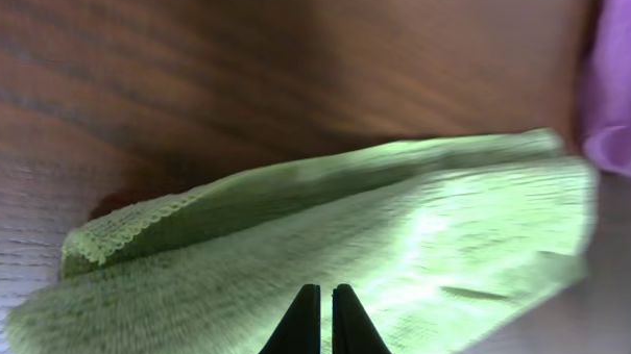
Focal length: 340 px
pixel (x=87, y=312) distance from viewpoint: 0.103 m.
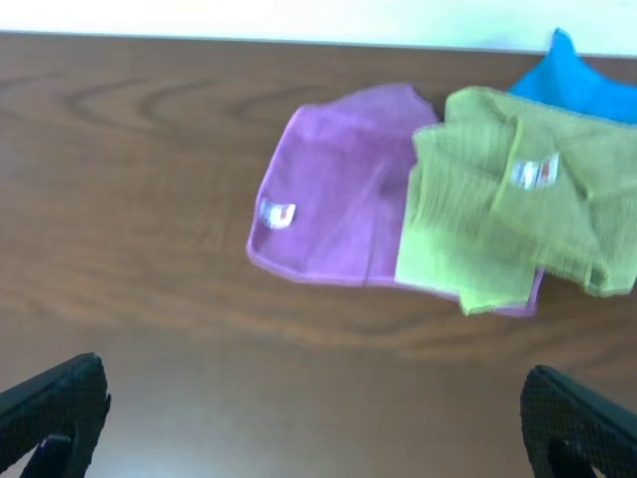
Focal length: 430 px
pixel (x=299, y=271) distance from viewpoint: 0.395 m.
